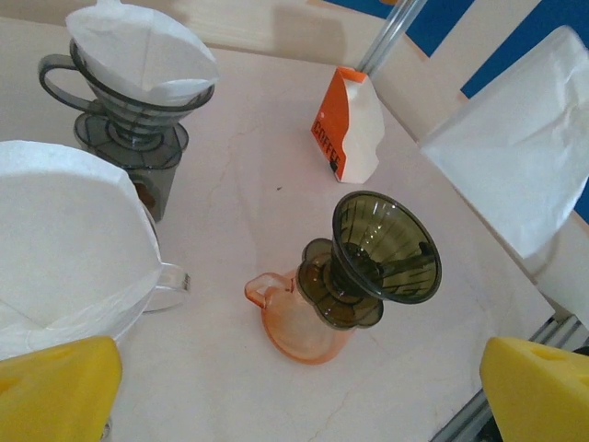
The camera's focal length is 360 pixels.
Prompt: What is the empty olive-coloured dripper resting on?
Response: A translucent orange-pink cup with a handle.

Prompt: How far off is point 230,78 from whoever took this picture?
Response: It's 25.0 inches away.

Prompt: How far back from the lens is the green dripper located at 386,247?
Response: That's 13.6 inches.

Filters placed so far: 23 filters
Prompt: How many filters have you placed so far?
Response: 23 filters

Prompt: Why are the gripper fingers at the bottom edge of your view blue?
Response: They aren't blue; they're yellow.

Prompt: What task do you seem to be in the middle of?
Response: Putting paper filters into coffee drippers.

